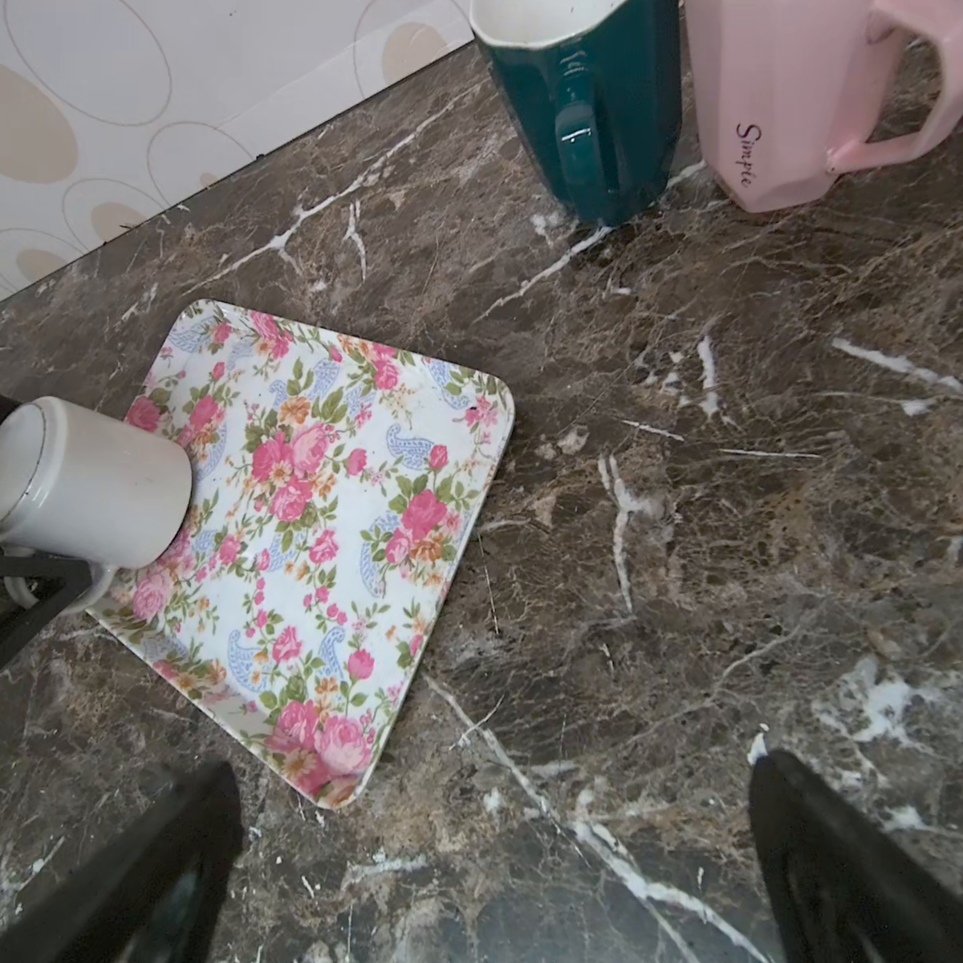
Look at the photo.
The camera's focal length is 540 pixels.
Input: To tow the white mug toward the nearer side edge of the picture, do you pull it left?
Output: Yes
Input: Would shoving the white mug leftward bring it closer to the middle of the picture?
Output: No
